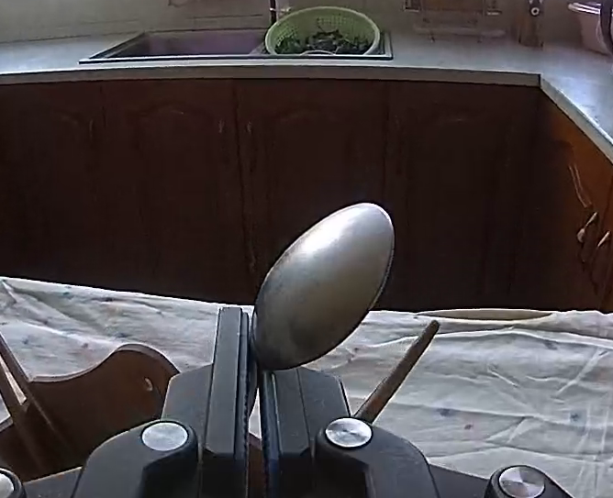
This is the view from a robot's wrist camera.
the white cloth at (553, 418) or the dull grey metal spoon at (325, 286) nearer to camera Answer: the dull grey metal spoon
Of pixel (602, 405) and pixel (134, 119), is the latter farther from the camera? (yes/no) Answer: yes
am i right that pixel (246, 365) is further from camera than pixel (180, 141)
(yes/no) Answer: no
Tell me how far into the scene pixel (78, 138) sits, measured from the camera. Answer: 139 cm
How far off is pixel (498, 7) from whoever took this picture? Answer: 146 cm
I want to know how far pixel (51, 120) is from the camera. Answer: 137 cm
